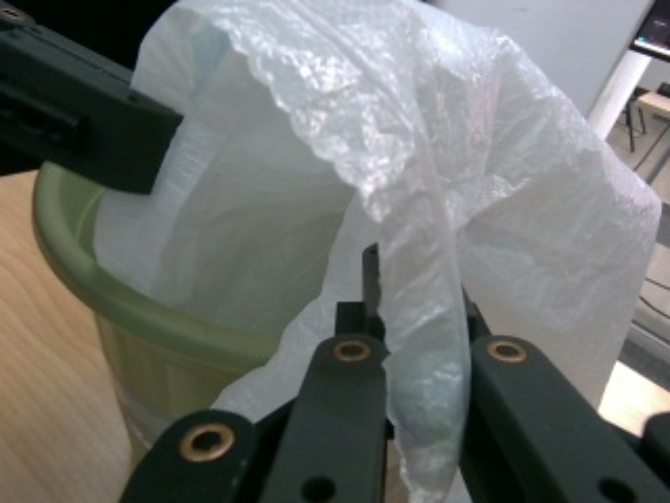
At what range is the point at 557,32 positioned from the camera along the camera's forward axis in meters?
1.465

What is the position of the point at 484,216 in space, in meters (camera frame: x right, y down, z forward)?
(0.037, -0.008, 0.109)

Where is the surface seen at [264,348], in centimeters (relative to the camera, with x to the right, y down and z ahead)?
(-2.2, 3.0, 14.4)

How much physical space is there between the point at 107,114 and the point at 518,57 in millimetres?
104

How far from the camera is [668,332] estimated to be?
1601mm

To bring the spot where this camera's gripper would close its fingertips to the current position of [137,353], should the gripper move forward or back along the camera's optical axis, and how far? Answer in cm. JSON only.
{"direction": "forward", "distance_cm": 6.0}

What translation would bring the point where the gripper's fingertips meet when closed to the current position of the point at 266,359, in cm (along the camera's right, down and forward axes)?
(-3.6, 2.7, 2.9)

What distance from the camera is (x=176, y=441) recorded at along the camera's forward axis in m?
0.057

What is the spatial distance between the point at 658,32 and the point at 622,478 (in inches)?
70.36

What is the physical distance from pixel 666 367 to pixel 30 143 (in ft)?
6.005

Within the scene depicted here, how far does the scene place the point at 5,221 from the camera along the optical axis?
1.495ft

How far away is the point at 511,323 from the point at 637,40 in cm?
172.3

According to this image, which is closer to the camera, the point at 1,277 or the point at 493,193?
the point at 493,193

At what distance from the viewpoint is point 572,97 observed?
151.3 centimetres

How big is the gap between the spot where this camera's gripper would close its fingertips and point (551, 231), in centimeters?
4.2

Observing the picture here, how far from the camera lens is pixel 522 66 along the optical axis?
0.108m

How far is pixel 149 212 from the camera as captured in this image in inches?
5.54

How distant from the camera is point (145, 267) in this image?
0.149 meters

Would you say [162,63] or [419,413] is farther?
[162,63]

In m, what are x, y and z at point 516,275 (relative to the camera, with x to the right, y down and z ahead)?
(0.048, 0.006, 0.117)

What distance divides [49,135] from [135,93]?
0.035m

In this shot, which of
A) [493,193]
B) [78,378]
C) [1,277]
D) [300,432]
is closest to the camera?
[300,432]

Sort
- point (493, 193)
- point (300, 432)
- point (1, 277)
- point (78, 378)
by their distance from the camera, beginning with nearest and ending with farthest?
point (300, 432) < point (493, 193) < point (78, 378) < point (1, 277)

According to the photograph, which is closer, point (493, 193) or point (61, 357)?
point (493, 193)

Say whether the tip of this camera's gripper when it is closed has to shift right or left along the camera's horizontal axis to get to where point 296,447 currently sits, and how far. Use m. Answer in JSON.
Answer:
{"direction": "left", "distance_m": 0.020}

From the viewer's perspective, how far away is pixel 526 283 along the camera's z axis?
0.118m

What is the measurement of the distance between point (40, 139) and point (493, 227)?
0.121 meters
